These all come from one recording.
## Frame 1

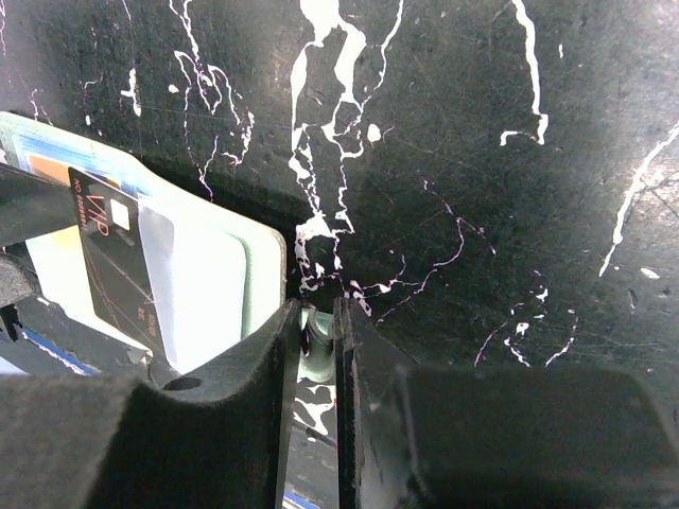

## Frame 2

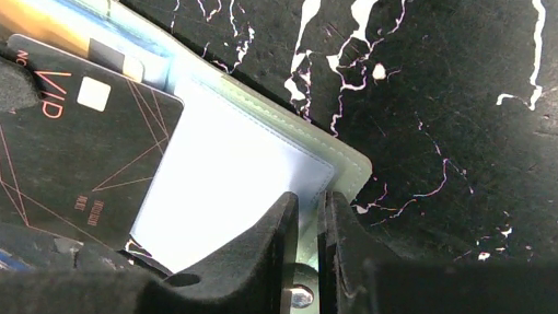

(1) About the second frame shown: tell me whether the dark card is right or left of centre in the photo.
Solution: left
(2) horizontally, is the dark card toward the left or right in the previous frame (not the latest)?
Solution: left
